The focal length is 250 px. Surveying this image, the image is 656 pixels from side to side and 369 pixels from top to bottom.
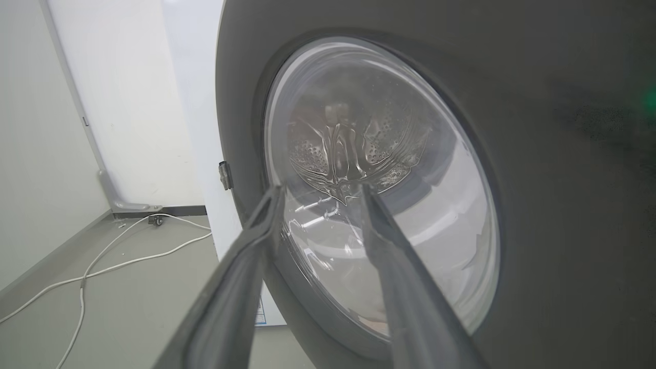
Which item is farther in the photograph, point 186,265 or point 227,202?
point 186,265

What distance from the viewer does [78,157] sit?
0.96 m

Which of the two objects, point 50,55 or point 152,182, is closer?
point 50,55

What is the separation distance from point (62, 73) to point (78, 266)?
2.334 ft

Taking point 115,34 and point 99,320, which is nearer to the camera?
point 99,320

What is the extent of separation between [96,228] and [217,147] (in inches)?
40.74

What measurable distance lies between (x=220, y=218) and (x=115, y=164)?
911mm

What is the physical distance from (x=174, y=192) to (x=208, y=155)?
85.7cm

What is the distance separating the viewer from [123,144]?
1032 millimetres

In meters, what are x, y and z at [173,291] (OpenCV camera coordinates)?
(-0.475, 0.361, 0.784)

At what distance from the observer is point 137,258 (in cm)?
93.2

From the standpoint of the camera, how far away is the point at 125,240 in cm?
102.7

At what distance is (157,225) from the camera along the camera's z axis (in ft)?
3.66

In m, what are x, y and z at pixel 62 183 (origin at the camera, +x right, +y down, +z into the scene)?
(-0.965, 0.024, 0.891)

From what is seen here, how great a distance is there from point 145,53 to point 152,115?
0.22 m

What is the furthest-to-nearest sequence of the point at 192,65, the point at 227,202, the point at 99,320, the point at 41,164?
the point at 41,164 → the point at 99,320 → the point at 227,202 → the point at 192,65

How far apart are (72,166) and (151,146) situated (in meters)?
0.28

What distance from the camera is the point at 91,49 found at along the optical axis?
2.849 feet

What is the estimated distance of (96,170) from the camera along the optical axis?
1041 mm

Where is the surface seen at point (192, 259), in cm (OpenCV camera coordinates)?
(-48.3, 30.1, 91.5)

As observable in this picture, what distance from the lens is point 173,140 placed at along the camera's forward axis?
102.9cm

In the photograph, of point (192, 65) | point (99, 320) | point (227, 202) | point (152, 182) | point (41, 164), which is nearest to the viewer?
point (192, 65)

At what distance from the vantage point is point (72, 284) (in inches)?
32.10
